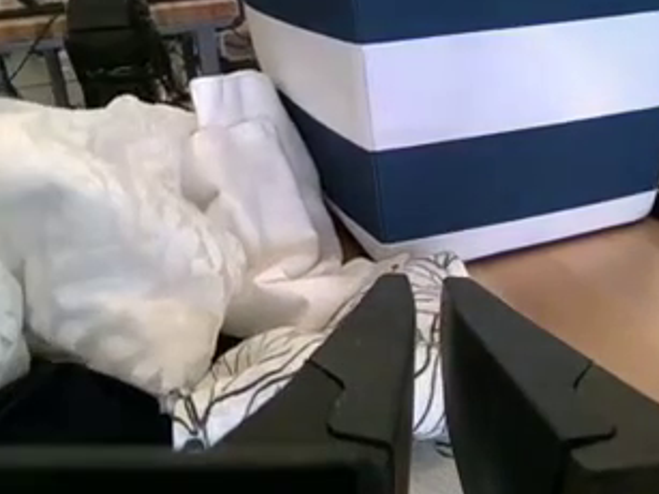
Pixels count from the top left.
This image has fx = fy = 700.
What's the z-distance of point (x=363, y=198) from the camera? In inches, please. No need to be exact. approximately 18 in
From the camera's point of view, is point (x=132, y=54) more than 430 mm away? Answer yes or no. yes
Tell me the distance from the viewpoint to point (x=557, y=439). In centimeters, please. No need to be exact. approximately 6 cm
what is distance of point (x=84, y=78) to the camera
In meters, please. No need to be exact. approximately 0.69 m
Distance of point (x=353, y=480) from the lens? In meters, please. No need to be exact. approximately 0.04 m
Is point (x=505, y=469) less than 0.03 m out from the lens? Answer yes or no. no
